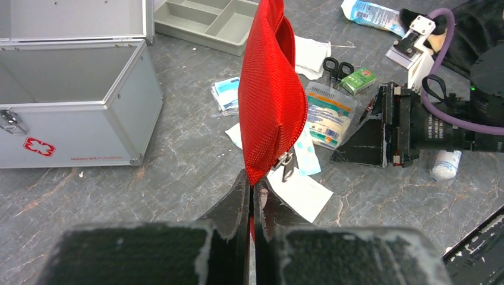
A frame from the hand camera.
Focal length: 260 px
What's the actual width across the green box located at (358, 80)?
Just about 37 millimetres.
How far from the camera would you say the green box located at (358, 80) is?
Roughly 467 millimetres from the viewpoint.
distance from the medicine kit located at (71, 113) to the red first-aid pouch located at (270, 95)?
Roughly 294 millimetres.
